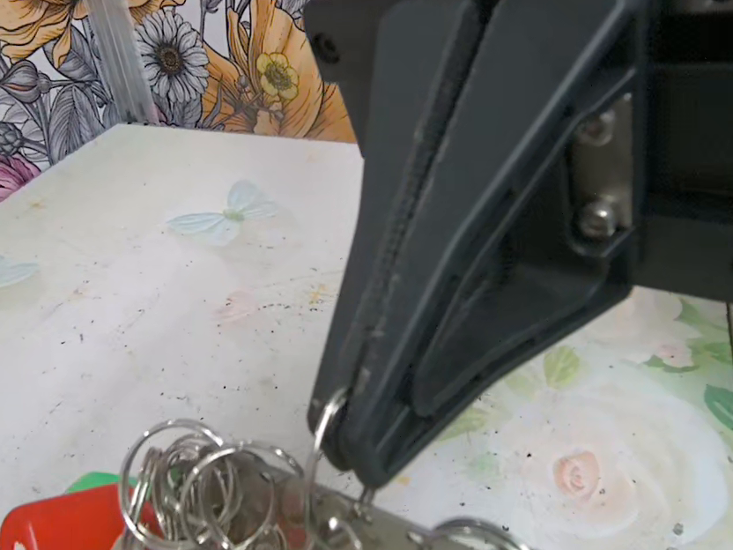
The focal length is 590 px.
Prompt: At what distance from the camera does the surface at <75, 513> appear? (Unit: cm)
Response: around 13.2 cm

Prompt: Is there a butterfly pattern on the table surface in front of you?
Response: Yes, there is.

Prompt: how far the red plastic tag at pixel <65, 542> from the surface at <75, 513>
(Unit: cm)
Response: around 0.7 cm

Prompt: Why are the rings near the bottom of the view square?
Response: They aren't square; the metal rings are round.

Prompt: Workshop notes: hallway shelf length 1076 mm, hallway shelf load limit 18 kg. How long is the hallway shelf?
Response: 1076 mm

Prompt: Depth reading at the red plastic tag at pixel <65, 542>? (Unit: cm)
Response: around 13.2 cm

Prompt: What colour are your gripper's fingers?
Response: Dark grey, nearly black.

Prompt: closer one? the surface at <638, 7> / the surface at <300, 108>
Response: the surface at <638, 7>

